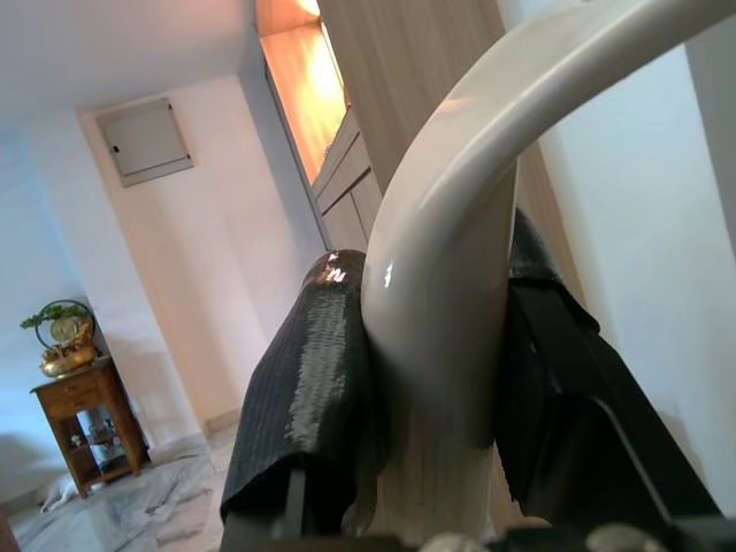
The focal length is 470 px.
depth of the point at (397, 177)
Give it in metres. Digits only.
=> 0.069
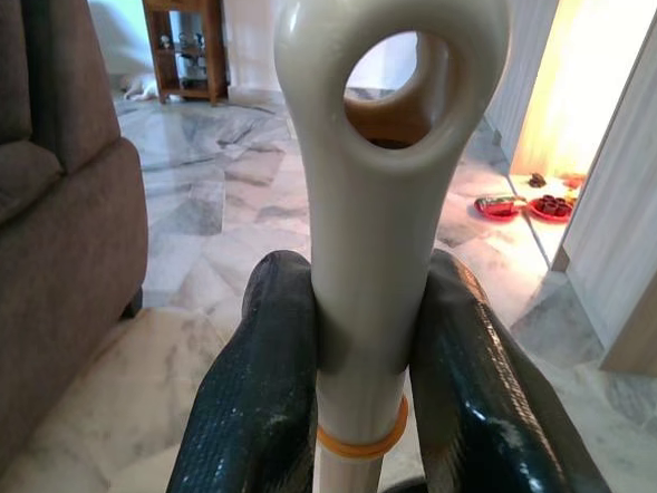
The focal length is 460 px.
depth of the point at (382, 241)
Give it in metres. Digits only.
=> 0.068
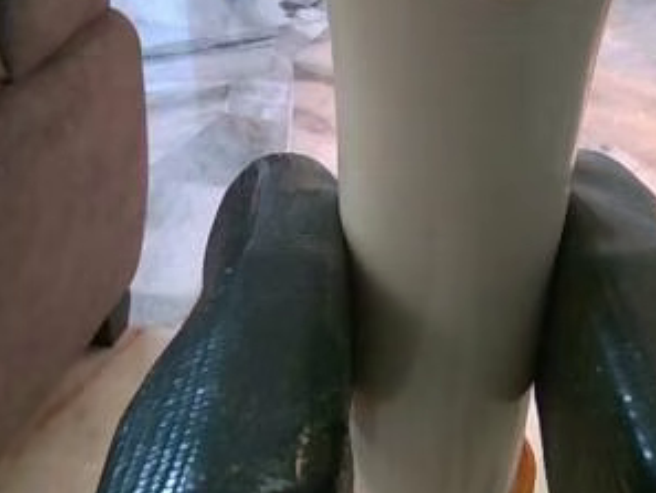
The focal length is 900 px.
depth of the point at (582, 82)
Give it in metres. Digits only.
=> 0.073
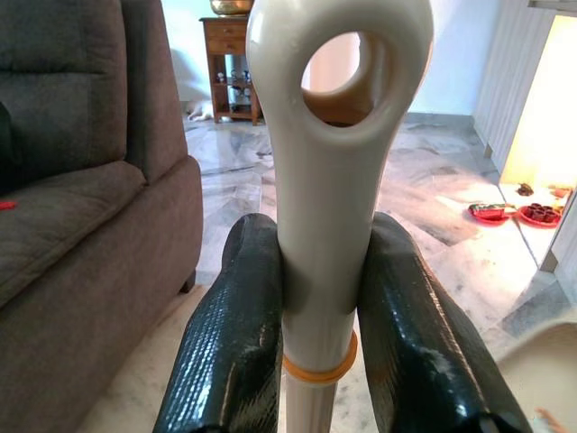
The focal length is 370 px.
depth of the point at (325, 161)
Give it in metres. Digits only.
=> 0.063
